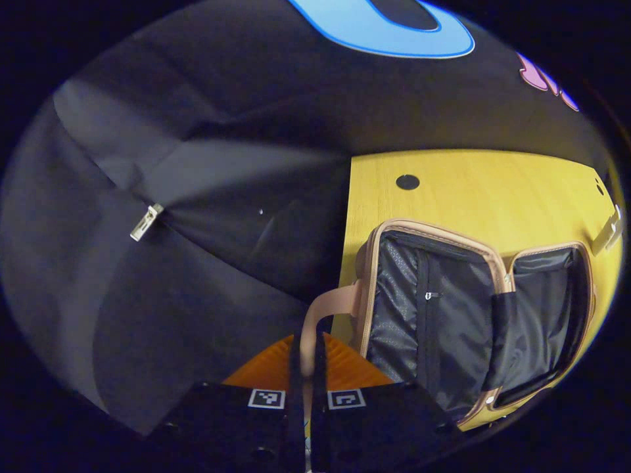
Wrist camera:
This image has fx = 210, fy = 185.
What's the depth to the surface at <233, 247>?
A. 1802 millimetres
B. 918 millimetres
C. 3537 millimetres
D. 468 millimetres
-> D
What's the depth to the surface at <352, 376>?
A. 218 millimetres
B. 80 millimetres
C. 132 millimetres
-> B
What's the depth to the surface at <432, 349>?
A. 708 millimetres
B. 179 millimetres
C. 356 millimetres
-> B
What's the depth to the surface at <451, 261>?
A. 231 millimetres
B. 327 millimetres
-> A
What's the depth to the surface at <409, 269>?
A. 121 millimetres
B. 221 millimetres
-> B
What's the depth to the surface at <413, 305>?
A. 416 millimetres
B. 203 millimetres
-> B
